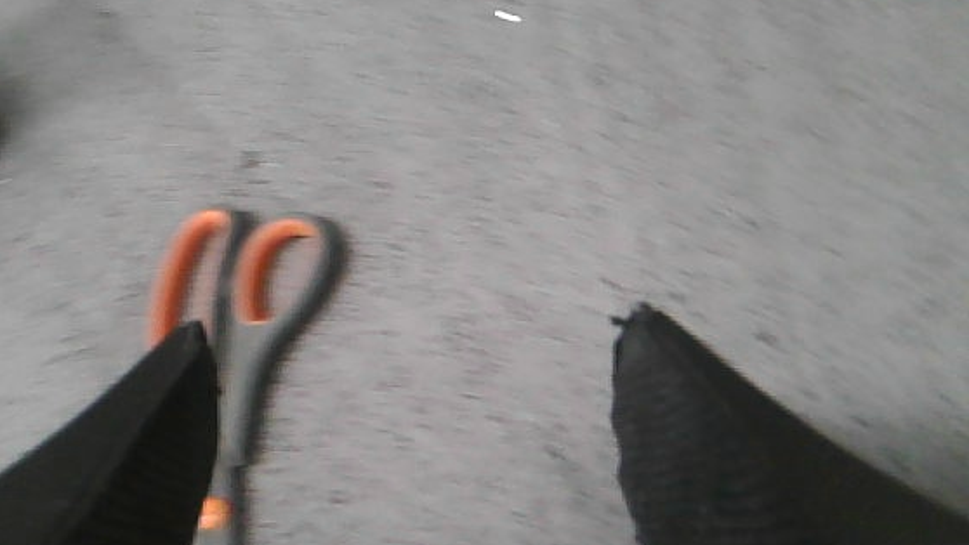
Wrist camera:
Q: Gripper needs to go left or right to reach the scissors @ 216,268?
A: Left.
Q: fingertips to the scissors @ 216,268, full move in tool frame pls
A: 7.8 cm left, 8.9 cm down, 19.7 cm forward.
